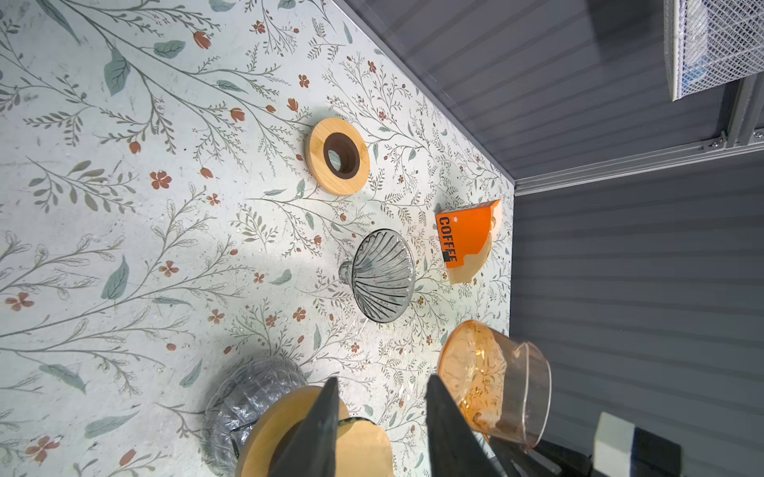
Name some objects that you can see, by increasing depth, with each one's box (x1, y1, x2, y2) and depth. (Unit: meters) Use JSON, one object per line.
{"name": "wooden ring", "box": [306, 118, 370, 196], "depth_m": 0.398}
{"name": "orange coffee filter packet", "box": [436, 200, 502, 285], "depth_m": 0.517}

